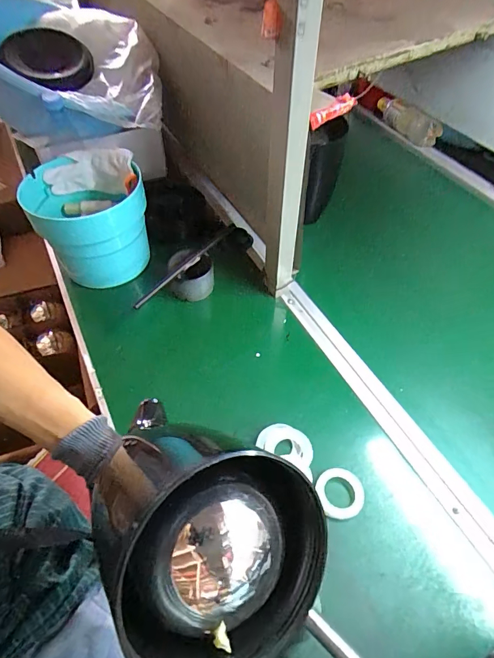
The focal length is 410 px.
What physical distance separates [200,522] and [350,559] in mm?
291

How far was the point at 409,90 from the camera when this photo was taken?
101.1cm

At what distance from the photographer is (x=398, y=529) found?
0.485 m

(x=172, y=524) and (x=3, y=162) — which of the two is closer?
(x=172, y=524)

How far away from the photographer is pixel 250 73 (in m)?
0.603

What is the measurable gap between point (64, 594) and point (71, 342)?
0.667 m

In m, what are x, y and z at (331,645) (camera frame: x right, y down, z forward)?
(0.076, 0.283, 0.365)

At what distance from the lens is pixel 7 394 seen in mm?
385

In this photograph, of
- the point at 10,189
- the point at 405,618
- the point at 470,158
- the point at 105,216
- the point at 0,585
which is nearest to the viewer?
the point at 0,585

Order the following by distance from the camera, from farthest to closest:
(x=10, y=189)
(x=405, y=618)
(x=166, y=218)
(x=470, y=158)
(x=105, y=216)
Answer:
1. (x=10, y=189)
2. (x=470, y=158)
3. (x=166, y=218)
4. (x=105, y=216)
5. (x=405, y=618)

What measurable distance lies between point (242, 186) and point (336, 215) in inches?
12.52

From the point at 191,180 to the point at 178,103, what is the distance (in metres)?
0.207

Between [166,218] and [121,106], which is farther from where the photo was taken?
[166,218]

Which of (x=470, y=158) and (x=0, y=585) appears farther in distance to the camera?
(x=470, y=158)

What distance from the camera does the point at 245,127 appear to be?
2.719 feet

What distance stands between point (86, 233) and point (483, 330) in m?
0.854

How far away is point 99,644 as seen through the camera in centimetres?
36.2

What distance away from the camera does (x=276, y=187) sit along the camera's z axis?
103.8 centimetres

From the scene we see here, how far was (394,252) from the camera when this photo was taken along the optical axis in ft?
3.080

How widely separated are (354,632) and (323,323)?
1.332 feet

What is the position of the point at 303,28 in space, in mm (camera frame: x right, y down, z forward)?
(61, -324, 441)

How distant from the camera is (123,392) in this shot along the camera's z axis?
84.8cm

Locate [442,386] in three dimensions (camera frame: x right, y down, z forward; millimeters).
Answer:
(472, 139, 988)
